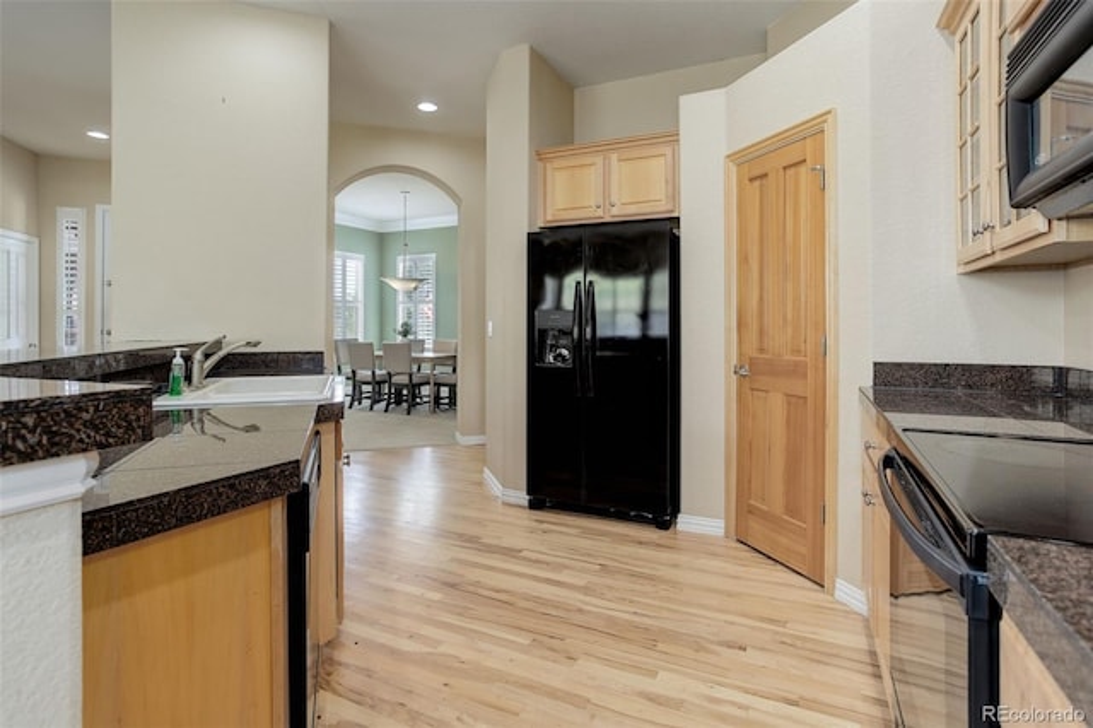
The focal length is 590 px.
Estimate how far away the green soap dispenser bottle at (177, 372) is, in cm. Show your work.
Endpoints: (179, 347), (176, 396)
True size: about 15.1 cm
Size in pixels = sqrt((179 - 176)^2 + (396 - 347)^2) = 49 px
Distance = focal length * true size / size in pixels = 590 * 15.1 / 49 = 181.8 cm
